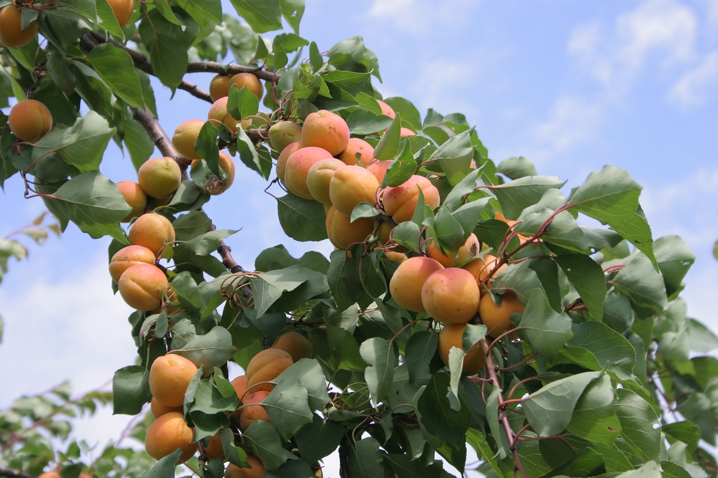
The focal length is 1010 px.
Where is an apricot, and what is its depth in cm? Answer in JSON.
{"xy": [451, 296], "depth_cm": 77.2}
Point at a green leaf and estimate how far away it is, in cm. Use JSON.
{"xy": [556, 403], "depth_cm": 72.4}
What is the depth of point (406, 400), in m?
0.91
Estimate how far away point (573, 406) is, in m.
0.71
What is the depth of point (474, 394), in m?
0.80
